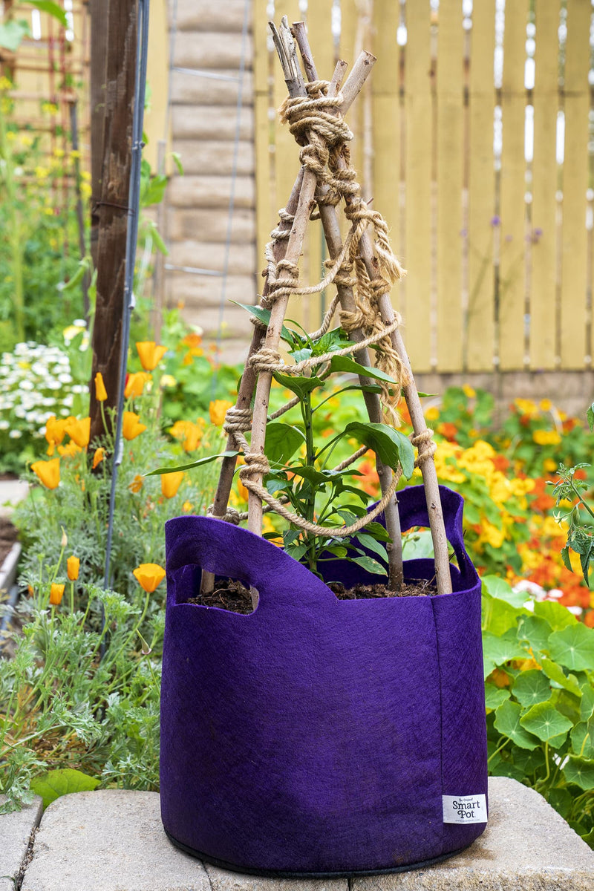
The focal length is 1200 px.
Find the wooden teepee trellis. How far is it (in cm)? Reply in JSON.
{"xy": [353, 298], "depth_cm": 126.6}
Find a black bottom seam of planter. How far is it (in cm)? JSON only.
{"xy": [312, 875], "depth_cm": 112.5}
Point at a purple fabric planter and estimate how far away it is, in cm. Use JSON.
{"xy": [321, 711], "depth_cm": 110.3}
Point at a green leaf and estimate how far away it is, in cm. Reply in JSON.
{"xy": [192, 463], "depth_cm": 116.6}
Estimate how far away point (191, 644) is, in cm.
115.0
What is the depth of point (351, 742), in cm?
110.7
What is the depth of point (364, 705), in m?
1.110
